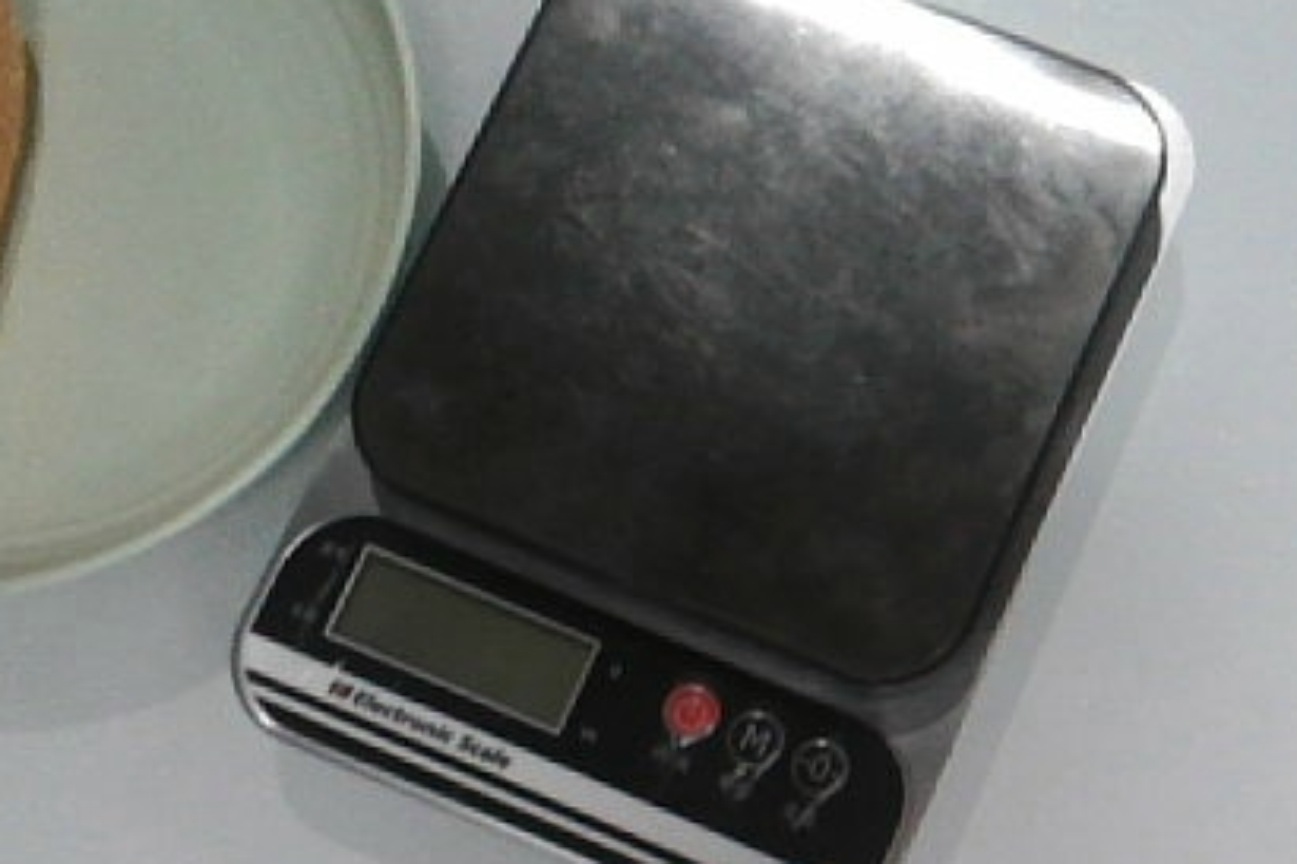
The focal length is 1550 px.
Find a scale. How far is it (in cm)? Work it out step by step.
Pixel: (748, 340)
Opposite edges: (407, 281), (1026, 548)
Apparent size = sqrt((1026 - 407)^2 + (548 - 281)^2) = 674 px
Actual size ≈ 13.9 cm
Depth = focal length * actual size / apparent size = 1550 * 13.9 / 674 = 32.0 cm
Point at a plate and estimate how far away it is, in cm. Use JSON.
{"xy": [207, 235], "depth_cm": 36.1}
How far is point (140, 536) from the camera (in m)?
0.325
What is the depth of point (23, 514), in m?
0.346
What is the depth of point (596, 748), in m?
0.320
